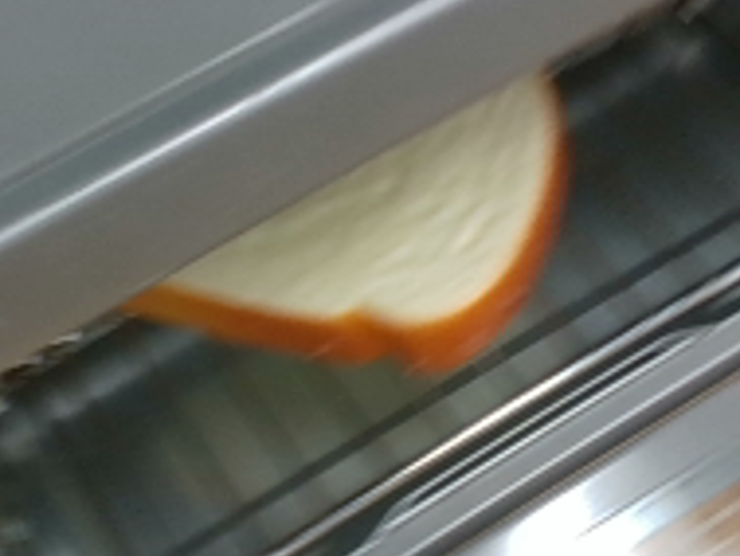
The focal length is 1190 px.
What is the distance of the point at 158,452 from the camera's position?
355 mm

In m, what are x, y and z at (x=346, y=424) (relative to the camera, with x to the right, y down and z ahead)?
(-0.007, 0.043, 0.353)

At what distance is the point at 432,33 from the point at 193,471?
0.189 metres

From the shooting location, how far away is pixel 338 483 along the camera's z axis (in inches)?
13.53

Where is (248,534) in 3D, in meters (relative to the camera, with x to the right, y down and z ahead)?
(-0.034, 0.073, 0.339)

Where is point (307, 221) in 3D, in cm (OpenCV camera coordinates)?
(-1.5, -1.4, 28.8)

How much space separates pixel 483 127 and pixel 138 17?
116 millimetres

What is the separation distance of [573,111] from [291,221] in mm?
147

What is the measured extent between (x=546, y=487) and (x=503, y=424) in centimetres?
2.1

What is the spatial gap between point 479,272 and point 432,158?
0.033 m

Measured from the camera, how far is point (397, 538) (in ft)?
1.048

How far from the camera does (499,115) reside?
0.975ft

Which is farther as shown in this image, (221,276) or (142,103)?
(221,276)

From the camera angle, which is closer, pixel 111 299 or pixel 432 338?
pixel 111 299

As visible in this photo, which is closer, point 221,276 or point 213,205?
point 213,205

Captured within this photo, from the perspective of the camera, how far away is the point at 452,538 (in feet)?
1.061

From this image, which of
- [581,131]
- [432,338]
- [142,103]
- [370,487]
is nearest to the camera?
[142,103]

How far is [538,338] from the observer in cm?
35.9

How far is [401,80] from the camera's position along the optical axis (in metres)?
0.205

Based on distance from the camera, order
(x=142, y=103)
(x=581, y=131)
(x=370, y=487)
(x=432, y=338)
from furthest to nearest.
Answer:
(x=581, y=131) > (x=370, y=487) > (x=432, y=338) > (x=142, y=103)

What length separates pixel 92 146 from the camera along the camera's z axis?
191mm

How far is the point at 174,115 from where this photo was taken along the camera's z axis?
19.3 centimetres

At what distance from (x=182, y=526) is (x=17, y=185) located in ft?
0.580
